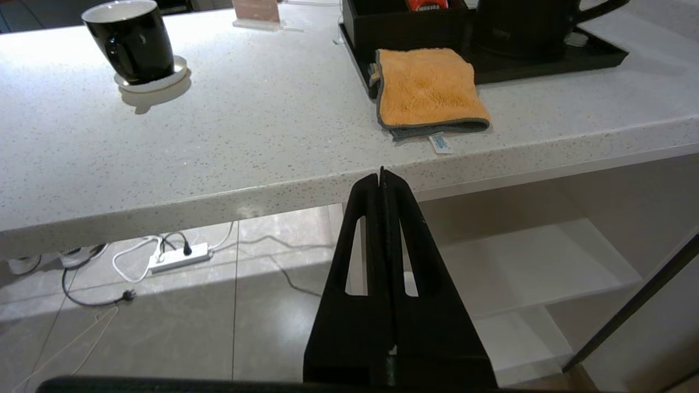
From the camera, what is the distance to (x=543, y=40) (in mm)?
451

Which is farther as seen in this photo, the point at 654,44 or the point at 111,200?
the point at 654,44

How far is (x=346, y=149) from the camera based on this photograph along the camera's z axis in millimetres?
356

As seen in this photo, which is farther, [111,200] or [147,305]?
[147,305]

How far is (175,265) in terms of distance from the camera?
133.8cm

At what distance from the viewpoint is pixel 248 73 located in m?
0.481

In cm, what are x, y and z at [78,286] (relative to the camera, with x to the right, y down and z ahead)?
(-101.0, 31.5, 129.7)

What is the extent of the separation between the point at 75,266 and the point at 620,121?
1714mm

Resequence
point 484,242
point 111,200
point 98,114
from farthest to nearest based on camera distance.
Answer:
point 484,242, point 98,114, point 111,200

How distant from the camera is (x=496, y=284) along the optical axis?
698 millimetres

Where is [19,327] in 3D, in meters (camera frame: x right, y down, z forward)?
(-1.123, 0.428, 1.187)

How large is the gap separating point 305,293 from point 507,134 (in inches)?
39.84

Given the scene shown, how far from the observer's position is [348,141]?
365 mm

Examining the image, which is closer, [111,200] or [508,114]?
[111,200]

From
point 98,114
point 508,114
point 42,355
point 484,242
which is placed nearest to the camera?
point 508,114

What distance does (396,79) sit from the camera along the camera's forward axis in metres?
0.384

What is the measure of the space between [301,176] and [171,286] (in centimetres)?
116.5

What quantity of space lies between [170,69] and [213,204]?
26.3cm

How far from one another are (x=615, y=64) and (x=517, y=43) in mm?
125

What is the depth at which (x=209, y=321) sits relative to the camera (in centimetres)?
118.2

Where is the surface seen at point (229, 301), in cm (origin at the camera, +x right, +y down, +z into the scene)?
(-41.8, 35.3, 122.6)

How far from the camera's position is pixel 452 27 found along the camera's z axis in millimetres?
475

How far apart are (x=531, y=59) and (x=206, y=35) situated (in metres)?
0.512
